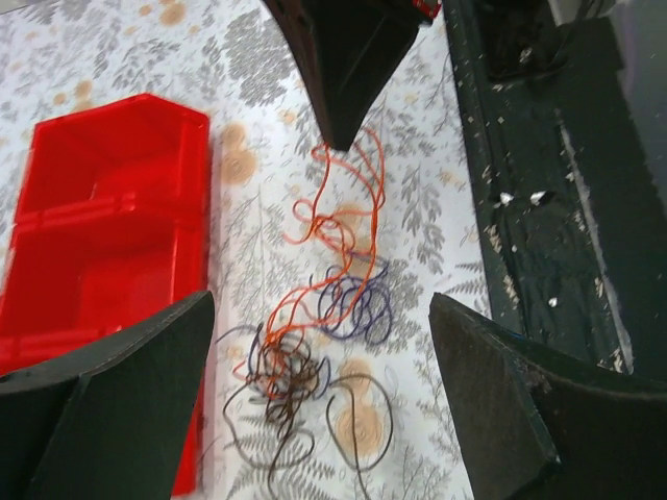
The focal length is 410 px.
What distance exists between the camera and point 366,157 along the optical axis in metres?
0.406

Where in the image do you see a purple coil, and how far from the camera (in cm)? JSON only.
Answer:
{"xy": [374, 313], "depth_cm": 35.6}

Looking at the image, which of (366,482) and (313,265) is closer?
(366,482)

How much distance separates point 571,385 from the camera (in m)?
0.068

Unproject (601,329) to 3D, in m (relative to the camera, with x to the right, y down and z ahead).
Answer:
(0.211, 0.058, 0.309)

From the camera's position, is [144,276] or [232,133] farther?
[232,133]

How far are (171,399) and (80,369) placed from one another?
3.6 centimetres

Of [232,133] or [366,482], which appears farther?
[232,133]

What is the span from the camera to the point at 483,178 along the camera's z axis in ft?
1.222

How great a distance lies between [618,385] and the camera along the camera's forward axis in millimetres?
68

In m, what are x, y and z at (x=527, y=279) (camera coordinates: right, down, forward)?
(0.167, 0.021, 0.336)

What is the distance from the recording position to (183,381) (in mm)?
118

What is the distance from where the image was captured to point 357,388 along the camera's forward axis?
0.339 meters

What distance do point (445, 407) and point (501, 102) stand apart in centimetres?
28.5

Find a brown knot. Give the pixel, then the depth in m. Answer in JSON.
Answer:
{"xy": [279, 367], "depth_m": 0.360}

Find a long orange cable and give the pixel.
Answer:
(336, 214)

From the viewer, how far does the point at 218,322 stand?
39.1 centimetres

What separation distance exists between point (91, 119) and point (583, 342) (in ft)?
1.639

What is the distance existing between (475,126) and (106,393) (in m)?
0.392

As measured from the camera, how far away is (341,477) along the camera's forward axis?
321 millimetres
